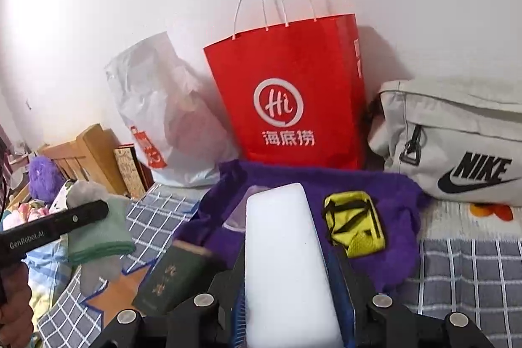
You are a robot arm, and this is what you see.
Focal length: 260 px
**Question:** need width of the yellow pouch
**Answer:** 7.6cm

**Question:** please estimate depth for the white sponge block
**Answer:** 9.5cm

